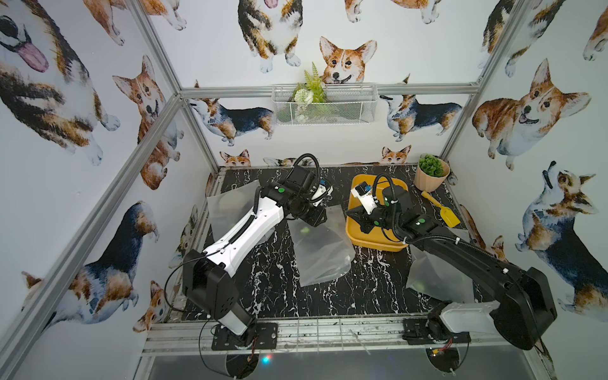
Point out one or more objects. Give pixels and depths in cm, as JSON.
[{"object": "aluminium frame post", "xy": [176, 104], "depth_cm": 92.0}, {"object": "yellow plastic scoop", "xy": [447, 215], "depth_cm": 102.3}, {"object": "artificial fern and flower", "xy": [311, 91], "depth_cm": 83.4}, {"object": "pink pot green plant", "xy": [431, 172], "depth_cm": 105.7}]
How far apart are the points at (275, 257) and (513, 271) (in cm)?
73.2
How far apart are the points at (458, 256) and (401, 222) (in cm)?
14.8
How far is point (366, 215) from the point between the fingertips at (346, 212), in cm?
10.6
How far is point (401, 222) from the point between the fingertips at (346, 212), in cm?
21.9
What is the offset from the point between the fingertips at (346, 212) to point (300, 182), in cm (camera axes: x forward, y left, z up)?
-17.4, 14.1, 9.8
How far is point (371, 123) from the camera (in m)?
0.942
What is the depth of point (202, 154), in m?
1.153
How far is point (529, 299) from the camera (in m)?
0.409
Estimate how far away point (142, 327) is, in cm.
74.0
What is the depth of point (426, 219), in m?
0.601
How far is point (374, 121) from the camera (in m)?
0.955
